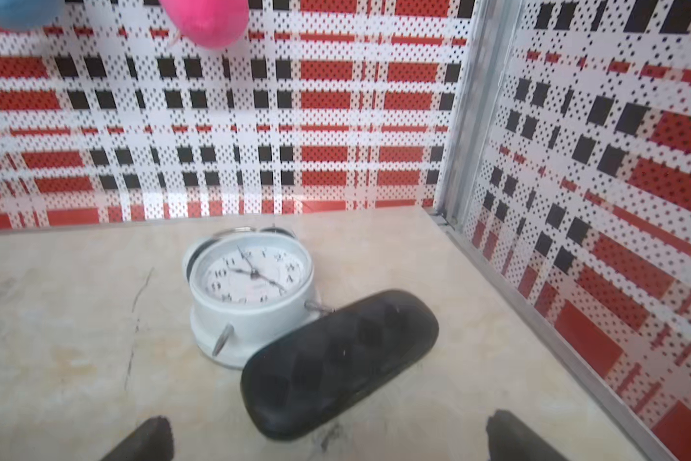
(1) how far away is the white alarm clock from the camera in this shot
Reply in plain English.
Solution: It's about 26 cm away.
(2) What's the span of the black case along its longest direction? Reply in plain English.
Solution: I'd say 16 cm.
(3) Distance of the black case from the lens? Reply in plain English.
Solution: 23 cm or so.
